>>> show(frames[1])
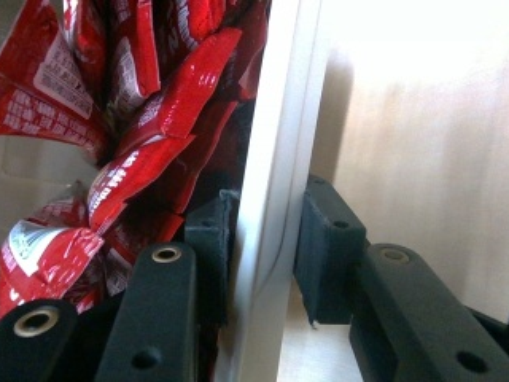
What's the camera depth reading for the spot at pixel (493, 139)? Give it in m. 0.102
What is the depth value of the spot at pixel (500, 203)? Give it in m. 0.100
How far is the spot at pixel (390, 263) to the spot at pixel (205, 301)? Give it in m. 0.041
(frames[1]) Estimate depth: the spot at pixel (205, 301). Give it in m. 0.079
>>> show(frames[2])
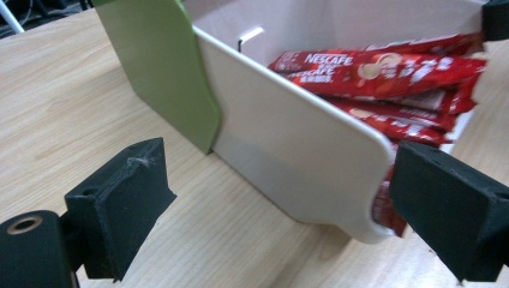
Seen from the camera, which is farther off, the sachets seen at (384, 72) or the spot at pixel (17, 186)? spot at pixel (17, 186)
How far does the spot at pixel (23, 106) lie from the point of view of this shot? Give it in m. 0.267
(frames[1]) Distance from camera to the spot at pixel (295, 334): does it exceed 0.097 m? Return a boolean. True
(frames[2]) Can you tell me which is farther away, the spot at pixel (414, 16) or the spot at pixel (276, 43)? spot at pixel (276, 43)
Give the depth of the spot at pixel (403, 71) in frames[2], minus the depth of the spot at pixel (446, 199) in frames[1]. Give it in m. 0.038
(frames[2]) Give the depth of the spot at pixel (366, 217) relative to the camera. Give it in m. 0.122
